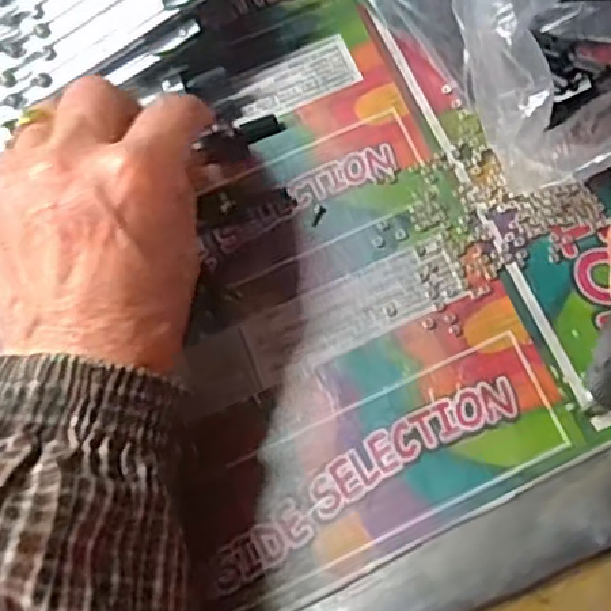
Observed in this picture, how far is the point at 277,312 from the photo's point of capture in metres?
0.335

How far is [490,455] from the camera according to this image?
29.7 cm

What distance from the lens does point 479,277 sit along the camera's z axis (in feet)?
1.050

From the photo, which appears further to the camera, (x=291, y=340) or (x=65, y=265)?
(x=291, y=340)

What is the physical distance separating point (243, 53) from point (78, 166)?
0.139 m

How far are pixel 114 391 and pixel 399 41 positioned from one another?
201mm

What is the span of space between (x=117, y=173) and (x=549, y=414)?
17.1cm

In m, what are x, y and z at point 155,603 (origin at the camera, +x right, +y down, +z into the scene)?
(-0.040, 0.084, 0.263)

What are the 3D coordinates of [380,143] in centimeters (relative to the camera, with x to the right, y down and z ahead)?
(3.3, -7.1, 35.1)

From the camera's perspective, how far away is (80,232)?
273 mm

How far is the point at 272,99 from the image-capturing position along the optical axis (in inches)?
14.57

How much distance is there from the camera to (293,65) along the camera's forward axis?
37.4 centimetres

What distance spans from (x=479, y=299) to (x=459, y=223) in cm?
3.4

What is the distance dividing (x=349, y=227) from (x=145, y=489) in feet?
0.430

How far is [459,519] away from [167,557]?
0.316 ft

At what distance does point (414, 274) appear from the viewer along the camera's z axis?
327 mm

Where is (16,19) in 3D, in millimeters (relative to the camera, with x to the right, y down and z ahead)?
(-129, -132, 389)

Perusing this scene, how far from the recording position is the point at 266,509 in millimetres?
311

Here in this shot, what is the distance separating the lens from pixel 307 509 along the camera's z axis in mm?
307
